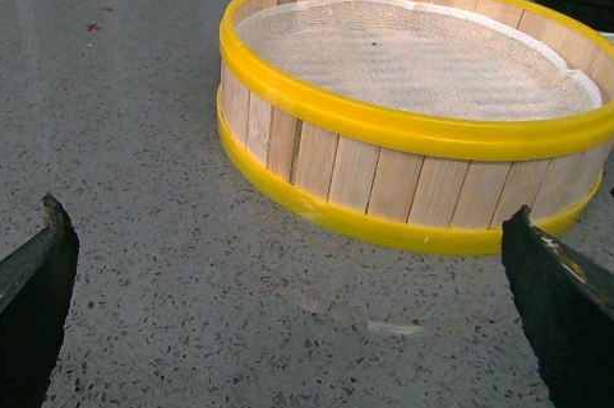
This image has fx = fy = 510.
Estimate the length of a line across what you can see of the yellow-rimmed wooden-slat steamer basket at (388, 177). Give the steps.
True size: about 18.0 cm
Opposite edges: (221, 81), (612, 146)
Apparent size = sqrt((612 - 221)^2 + (146 - 81)^2) = 396 px
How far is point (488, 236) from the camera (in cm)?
21.7
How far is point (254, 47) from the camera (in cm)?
31.3
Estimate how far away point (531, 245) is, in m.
0.09
